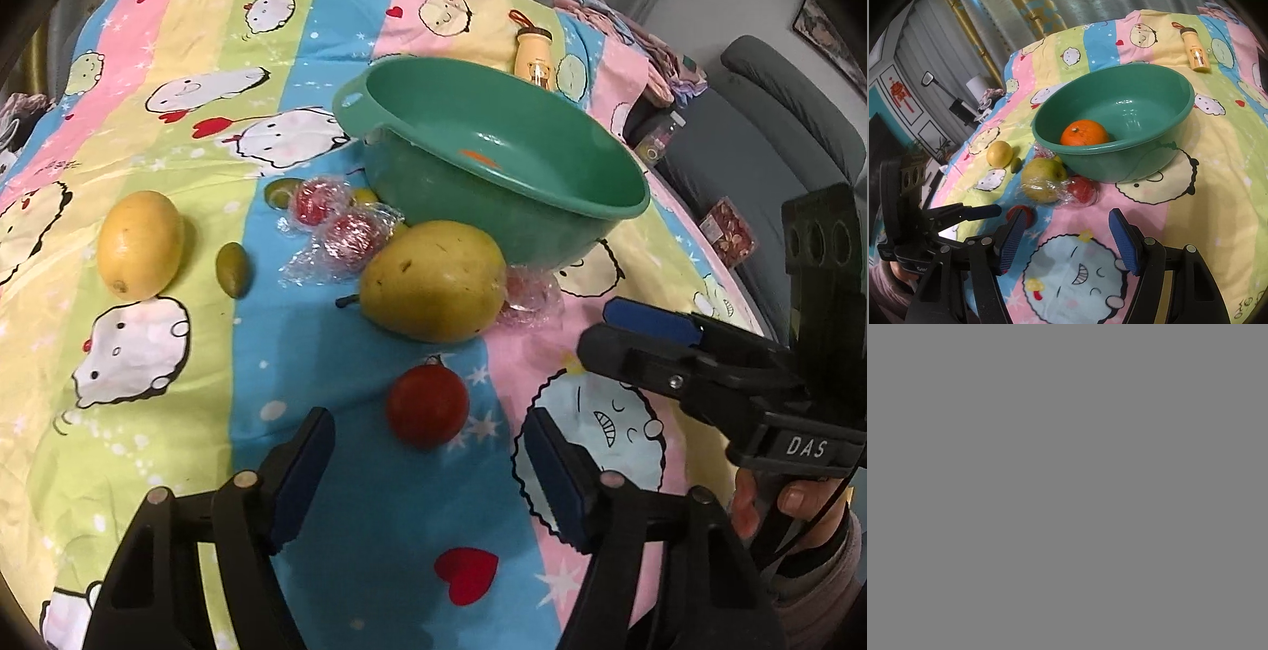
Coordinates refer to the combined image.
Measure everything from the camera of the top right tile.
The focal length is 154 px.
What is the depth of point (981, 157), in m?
0.385
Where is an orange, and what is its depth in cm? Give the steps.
Position in the image: (1084, 133)
Edges: (1061, 133), (1106, 131)
Apparent size = sqrt((1106 - 1061)^2 + (133 - 131)^2) = 45 px
Real size ≈ 5.6 cm
Distance from the camera = focal length * real size / apparent size = 154 * 5.6 / 45 = 19.2 cm
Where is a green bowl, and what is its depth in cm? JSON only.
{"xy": [1118, 164], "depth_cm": 12.4}
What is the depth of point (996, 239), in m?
0.075
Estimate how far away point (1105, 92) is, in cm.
24.4
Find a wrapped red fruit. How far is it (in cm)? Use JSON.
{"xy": [1081, 191], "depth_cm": 15.5}
